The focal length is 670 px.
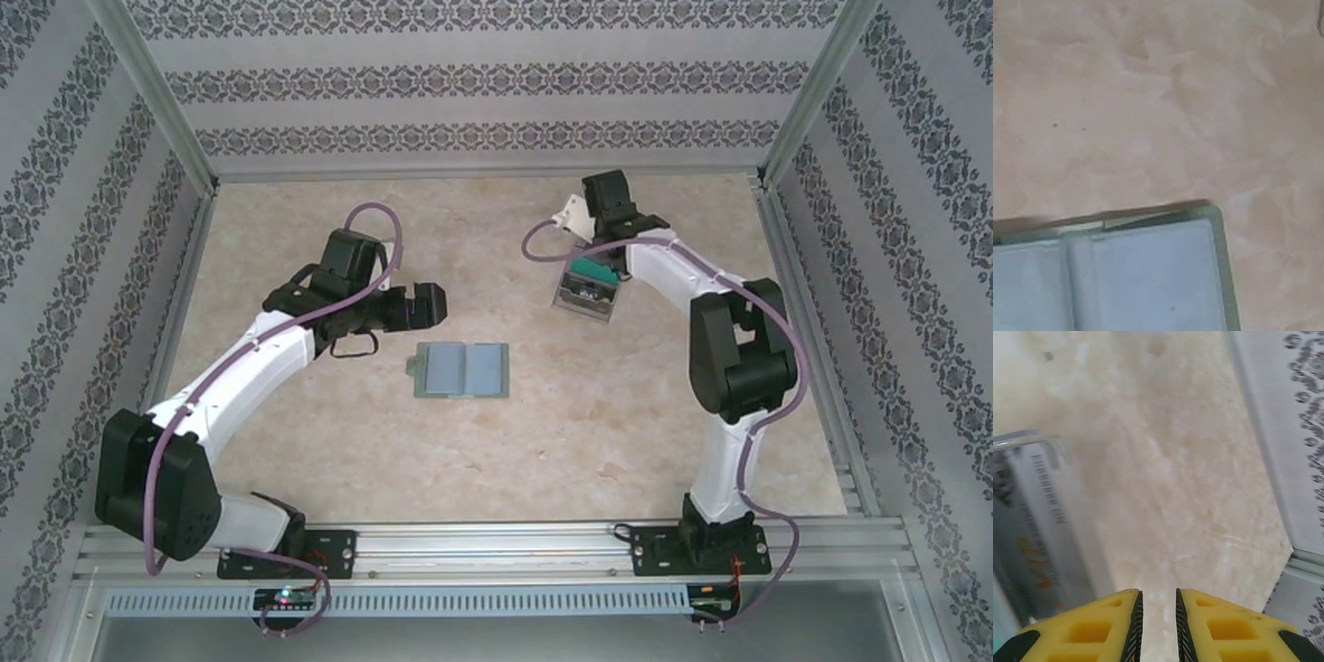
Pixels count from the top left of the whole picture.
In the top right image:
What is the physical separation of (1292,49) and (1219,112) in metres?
0.057

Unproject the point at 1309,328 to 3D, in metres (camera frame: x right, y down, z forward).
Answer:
(0.068, 0.075, 0.321)

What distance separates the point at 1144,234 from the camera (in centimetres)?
27.3

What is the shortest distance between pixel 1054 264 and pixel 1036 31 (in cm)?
9.2

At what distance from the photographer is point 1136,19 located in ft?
0.952

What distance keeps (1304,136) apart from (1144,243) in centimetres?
10.6

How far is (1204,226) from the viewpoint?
290mm

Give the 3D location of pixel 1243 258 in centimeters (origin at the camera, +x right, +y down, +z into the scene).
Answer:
(3.7, 4.2, 30.6)

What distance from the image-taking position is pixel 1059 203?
26.1cm

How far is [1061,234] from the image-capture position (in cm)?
25.7

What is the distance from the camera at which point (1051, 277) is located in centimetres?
24.9

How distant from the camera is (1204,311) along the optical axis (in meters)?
0.284

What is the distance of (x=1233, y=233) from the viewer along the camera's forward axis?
1.000 feet

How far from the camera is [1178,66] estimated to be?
299mm

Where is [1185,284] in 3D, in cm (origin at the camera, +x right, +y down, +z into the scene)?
(1.0, 4.9, 28.0)

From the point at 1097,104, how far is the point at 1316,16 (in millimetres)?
135
